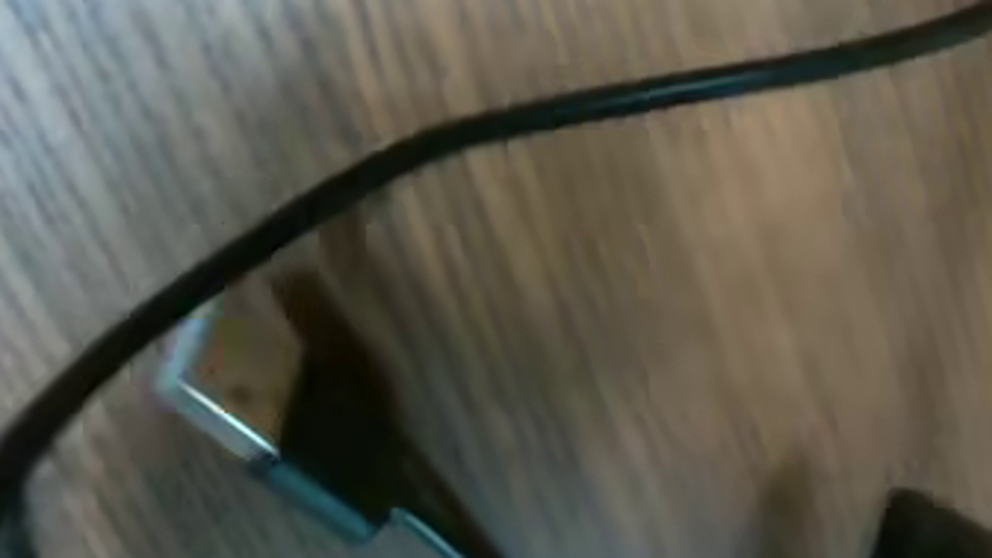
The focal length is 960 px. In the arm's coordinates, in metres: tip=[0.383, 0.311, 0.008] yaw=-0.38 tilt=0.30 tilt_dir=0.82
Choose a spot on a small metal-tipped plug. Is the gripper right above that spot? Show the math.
Small metal-tipped plug: at (249, 408)
Spot straight below the gripper: (437, 450)
Gap right in the picture ≈ -0.020 m
Gap up in the picture ≈ 0.012 m
Picture right, in the arm's axes = (cos(yaw), sin(yaw)) = (cos(-0.38), sin(-0.38)) = (0.929, -0.371)
Picture up, in the arm's axes = (-sin(yaw), cos(yaw)) = (0.371, 0.929)
Move = gap right × picture right + gap up × picture up = -0.020 × (0.929, -0.371) + 0.012 × (0.371, 0.929) = (-0.014, 0.019) m
Goal = tip + move = (0.383, 0.311) + (-0.014, 0.019) = (0.369, 0.330) m
Distance to move = √((-0.014)² + 0.019²) = 0.024 m
Lined up (within 0.02 m)? 0.024 ≥ 0.02, so no
